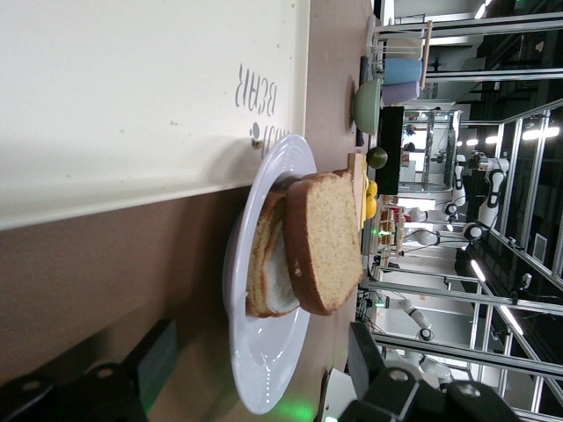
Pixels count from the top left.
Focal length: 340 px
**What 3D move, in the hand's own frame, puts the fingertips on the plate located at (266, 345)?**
0.2 inches left, 2.3 inches down, 4.6 inches forward.

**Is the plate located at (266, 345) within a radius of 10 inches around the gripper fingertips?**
Yes.

